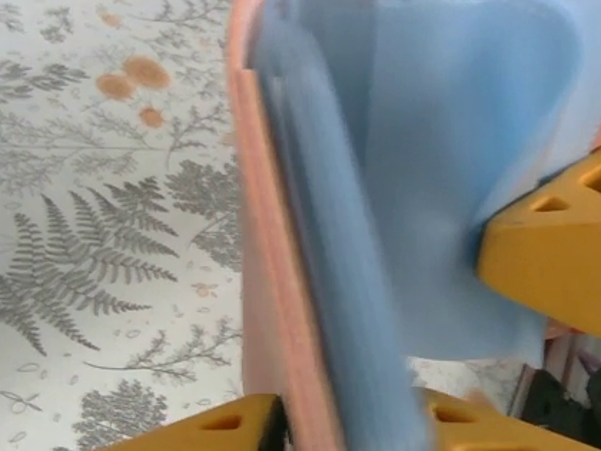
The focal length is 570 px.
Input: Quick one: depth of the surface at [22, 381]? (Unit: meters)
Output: Close to 0.299 m.
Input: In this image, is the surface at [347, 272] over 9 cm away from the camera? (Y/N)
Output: N
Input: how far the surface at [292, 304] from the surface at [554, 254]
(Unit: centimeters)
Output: Just about 6.7 cm.
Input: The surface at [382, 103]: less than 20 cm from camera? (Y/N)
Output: Y
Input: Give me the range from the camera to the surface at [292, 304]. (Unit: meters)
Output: About 0.068 m.
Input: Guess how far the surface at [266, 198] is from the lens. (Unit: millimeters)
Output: About 70 mm.
